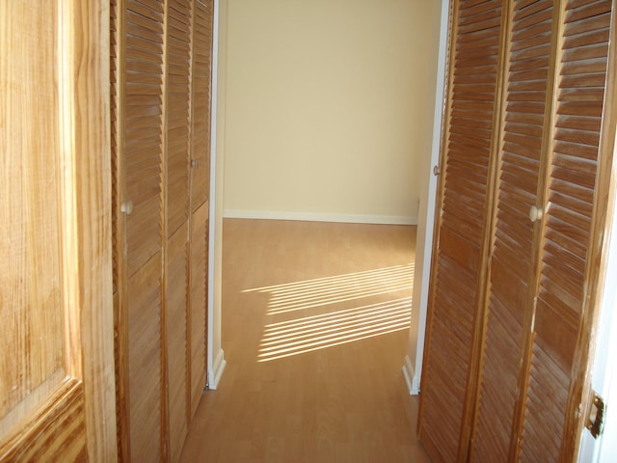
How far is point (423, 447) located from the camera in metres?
2.59

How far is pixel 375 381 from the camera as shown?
3.20 meters

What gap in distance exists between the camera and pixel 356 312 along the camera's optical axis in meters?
4.18

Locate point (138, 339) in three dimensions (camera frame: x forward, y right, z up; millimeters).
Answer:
(1818, -461, -291)

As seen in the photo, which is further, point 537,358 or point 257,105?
point 257,105

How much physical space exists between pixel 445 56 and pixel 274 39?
13.9 ft

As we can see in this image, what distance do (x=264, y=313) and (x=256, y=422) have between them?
1388mm

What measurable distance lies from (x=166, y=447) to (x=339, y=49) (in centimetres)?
529

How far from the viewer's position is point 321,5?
6.69 m

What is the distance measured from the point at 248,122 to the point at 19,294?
6.36 meters

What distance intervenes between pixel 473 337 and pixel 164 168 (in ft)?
3.46

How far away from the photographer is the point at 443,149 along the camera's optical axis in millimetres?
2377

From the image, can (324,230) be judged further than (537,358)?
Yes

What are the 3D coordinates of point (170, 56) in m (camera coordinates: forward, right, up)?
(2.01, -0.41, 0.52)

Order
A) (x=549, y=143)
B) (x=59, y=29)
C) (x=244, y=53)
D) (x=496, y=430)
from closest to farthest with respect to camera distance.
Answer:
(x=59, y=29) → (x=549, y=143) → (x=496, y=430) → (x=244, y=53)

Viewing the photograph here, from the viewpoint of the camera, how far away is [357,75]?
22.3ft

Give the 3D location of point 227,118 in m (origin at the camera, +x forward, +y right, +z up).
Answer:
(6.84, -0.83, 1.15)

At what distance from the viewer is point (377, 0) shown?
6.66 m

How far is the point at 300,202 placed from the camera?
7035mm

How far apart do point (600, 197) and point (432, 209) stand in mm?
1759

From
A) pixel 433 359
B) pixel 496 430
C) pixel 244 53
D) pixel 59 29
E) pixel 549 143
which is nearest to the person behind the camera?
pixel 59 29

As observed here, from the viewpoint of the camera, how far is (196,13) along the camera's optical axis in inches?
93.7

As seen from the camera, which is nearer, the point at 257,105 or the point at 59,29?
the point at 59,29
